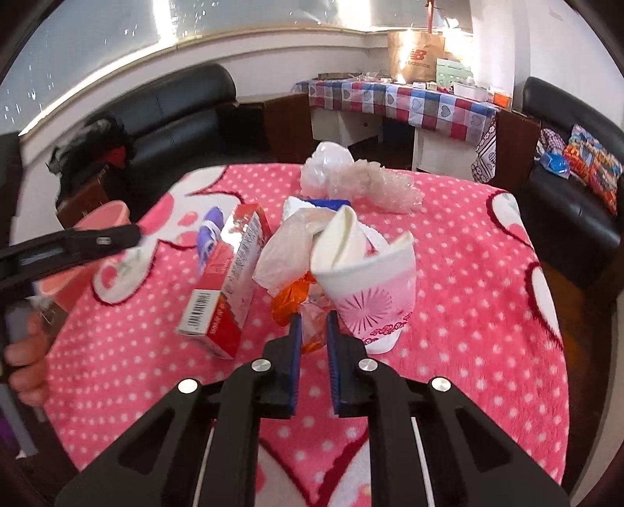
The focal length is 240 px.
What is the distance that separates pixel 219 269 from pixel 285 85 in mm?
1682

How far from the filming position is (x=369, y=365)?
7.7cm

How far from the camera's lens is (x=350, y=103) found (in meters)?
1.167

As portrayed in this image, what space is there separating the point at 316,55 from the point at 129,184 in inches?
59.68

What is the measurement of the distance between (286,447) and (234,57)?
5.400ft

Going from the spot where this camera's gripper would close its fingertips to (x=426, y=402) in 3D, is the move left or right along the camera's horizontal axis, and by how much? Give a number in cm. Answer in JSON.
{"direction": "right", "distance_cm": 3.5}

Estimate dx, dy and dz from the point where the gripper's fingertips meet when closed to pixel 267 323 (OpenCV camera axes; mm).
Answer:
(-36, 14, 47)

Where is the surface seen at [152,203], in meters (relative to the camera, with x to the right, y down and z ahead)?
(-0.574, -0.193, 0.705)

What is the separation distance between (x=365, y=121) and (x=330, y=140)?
294 mm

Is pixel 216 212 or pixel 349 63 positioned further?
pixel 349 63

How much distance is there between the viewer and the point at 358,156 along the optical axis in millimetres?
1513

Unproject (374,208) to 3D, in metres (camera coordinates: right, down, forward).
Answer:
(0.065, -0.051, 0.242)

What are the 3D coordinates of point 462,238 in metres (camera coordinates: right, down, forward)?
(0.150, -0.019, 0.207)

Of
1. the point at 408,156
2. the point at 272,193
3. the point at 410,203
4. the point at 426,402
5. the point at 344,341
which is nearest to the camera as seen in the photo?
the point at 426,402

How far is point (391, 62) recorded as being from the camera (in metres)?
1.111

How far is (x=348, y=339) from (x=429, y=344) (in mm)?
89

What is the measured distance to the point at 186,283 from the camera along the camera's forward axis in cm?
21.3

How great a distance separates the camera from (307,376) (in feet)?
0.476

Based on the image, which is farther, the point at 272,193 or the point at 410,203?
the point at 272,193

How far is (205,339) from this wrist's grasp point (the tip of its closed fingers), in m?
0.070

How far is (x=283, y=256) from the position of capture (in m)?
0.119

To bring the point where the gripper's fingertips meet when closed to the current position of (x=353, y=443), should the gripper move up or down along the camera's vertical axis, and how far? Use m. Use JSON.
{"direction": "down", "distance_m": 0.074}

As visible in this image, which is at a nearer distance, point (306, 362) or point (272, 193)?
point (306, 362)

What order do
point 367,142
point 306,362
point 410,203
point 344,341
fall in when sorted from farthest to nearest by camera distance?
point 367,142 → point 410,203 → point 306,362 → point 344,341

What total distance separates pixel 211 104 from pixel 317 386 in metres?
1.254

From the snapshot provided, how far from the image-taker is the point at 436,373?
13.1 centimetres

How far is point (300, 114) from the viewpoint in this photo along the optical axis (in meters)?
0.733
